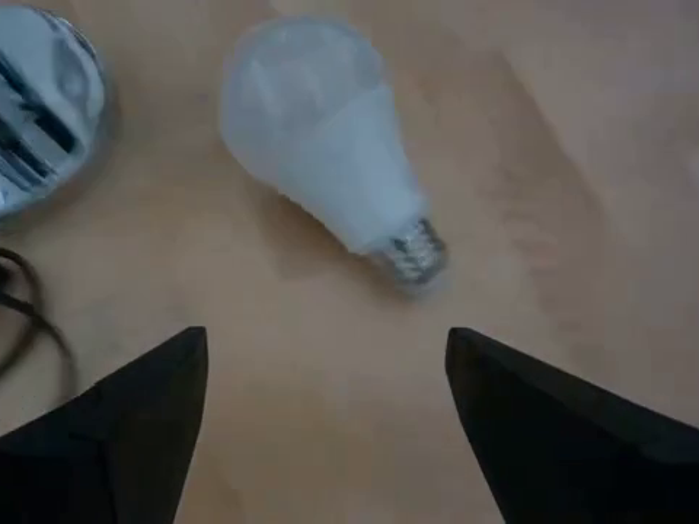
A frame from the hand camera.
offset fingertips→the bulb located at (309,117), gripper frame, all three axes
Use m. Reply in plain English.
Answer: To touch the bulb, the robot must shift its gripper 0.002 meters to the left, 0.049 meters up and 0.058 meters forward.
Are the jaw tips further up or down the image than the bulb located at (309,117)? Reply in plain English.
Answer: The jaw tips are further down in the image.
